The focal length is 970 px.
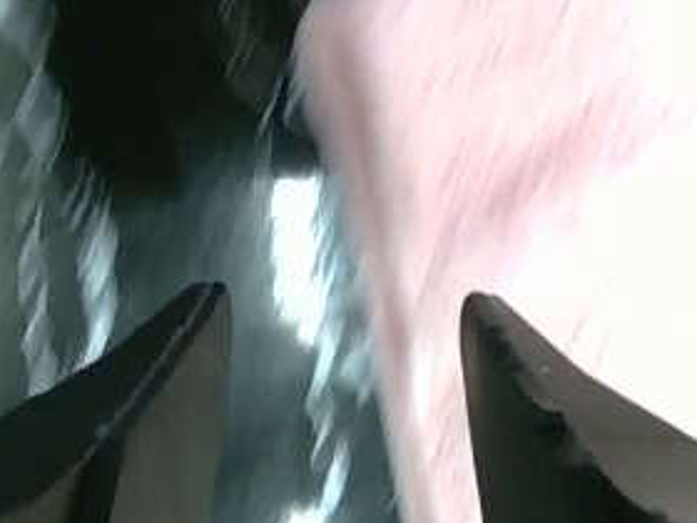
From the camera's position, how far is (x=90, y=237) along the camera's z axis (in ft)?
0.55

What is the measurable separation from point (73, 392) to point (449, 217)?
98mm

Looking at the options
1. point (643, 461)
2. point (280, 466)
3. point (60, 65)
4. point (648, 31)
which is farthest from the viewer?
point (280, 466)

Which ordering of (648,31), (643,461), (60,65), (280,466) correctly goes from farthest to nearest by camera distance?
(280,466), (648,31), (60,65), (643,461)

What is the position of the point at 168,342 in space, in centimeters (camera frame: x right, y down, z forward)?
(-2.1, 0.9, 11.2)

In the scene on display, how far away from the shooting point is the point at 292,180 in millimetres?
170

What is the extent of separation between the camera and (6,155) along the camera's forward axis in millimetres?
156

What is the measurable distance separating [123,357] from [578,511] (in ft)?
0.19

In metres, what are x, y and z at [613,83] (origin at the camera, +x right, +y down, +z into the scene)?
(0.048, -0.033, 0.174)

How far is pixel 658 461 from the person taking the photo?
0.08 m

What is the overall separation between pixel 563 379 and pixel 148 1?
0.09 metres

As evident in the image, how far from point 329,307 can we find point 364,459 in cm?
3.9

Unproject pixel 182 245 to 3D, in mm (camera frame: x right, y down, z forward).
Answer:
(-29, -3, 171)

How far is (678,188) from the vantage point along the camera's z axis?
0.18 m

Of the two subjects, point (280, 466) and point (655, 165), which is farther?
point (280, 466)

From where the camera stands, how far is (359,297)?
18.6cm

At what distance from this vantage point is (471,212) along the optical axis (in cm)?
18.1

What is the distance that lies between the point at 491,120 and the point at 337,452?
7.6cm

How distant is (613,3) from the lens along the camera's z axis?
0.17 meters

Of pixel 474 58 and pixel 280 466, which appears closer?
pixel 474 58

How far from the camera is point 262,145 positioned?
16.6cm

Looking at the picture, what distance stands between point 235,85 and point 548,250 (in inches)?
2.71
